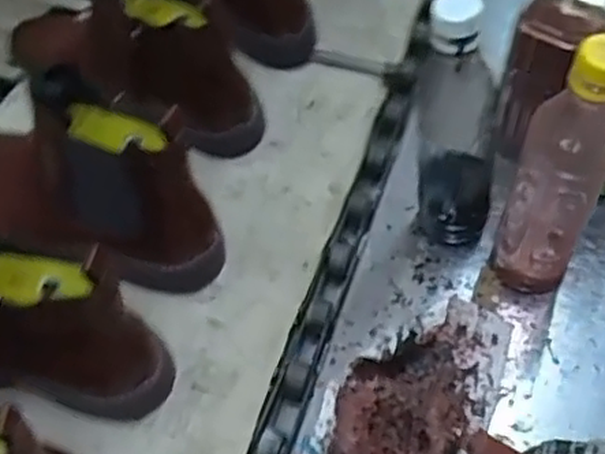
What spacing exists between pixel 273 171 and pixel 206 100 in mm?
85

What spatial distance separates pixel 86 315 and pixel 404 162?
0.30 m

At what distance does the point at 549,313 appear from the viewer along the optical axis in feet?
1.88

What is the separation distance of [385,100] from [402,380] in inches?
12.15

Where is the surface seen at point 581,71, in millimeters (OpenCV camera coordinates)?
(155, -86, 427)

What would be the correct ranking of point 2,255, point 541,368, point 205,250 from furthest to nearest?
point 205,250
point 541,368
point 2,255

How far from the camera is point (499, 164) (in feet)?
2.19

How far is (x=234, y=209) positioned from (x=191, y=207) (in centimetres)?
8.7

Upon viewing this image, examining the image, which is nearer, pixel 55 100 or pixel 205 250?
pixel 55 100

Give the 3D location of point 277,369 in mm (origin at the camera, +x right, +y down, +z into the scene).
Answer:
(-19, 110, 588)

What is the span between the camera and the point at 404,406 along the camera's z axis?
443mm

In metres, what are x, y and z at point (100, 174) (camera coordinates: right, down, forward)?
(-0.148, -0.038, 0.577)

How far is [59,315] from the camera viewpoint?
496 mm

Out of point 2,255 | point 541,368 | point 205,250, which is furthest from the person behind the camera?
point 205,250

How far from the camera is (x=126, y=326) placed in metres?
0.51

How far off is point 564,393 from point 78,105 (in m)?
0.40

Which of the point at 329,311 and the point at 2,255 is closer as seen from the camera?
the point at 2,255

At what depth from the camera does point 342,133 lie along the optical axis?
2.384ft

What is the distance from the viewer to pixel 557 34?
0.56 meters

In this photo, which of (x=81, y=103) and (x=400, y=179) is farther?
(x=400, y=179)

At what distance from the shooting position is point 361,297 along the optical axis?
0.59 metres

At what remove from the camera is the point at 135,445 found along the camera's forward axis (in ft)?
1.83

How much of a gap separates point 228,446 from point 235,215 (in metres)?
0.21
